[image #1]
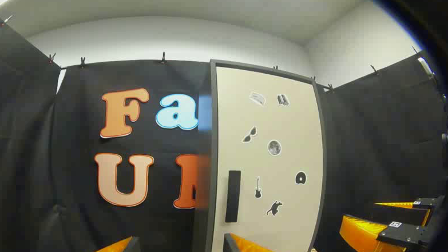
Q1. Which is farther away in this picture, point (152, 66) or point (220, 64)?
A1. point (152, 66)

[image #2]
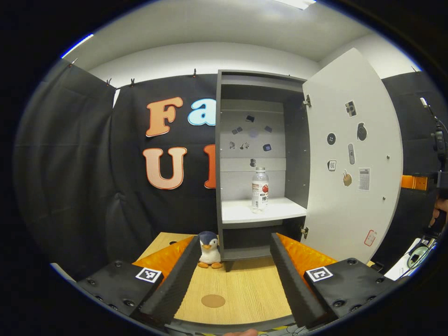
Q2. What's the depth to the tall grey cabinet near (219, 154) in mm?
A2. 478 millimeters

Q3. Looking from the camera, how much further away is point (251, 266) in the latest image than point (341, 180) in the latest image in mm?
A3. 233 millimeters

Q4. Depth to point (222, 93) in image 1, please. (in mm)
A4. 508 millimeters

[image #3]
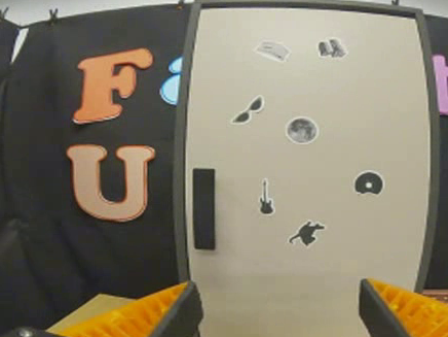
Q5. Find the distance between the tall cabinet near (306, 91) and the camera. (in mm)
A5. 483 millimeters

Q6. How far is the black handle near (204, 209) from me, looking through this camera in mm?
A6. 487 millimeters

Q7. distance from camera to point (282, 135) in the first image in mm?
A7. 507 millimeters

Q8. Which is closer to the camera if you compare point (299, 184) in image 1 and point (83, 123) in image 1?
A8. point (299, 184) in image 1

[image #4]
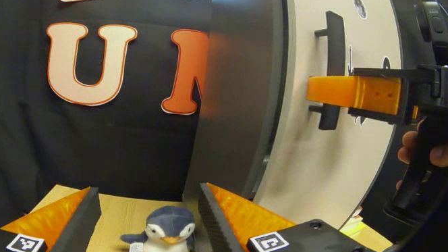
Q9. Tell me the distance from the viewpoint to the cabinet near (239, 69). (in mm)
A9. 352 millimeters

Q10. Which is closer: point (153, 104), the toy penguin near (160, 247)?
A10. the toy penguin near (160, 247)

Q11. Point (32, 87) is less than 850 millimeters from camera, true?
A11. yes

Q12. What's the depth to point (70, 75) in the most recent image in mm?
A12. 543 millimeters

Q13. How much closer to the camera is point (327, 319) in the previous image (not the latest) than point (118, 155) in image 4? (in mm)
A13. 167 millimeters

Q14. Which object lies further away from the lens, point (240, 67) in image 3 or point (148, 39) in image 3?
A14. point (148, 39) in image 3

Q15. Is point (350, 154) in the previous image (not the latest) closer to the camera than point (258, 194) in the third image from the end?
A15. yes

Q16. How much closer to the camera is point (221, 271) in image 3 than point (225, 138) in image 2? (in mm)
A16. 276 millimeters

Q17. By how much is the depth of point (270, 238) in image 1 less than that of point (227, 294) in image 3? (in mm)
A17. 99 millimeters

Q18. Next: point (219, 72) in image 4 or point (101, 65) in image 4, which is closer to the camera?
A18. point (219, 72) in image 4

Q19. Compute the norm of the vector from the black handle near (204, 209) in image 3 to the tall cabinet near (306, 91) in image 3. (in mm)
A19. 259 millimeters

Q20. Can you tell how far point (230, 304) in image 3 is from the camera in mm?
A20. 524 millimeters

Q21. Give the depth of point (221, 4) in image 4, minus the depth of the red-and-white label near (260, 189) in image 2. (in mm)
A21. -121 millimeters

